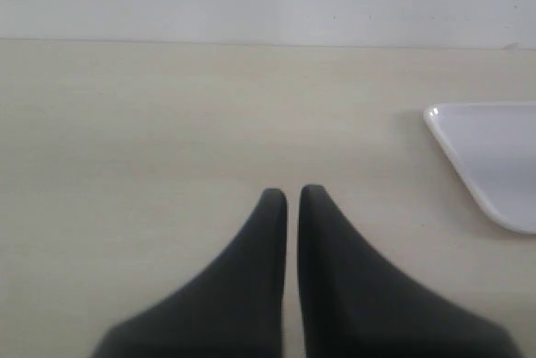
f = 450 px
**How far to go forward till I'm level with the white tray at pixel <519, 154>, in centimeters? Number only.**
31.2

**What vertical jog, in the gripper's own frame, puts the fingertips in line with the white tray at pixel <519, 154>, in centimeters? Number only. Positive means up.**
-11.9

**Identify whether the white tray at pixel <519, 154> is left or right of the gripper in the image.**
right

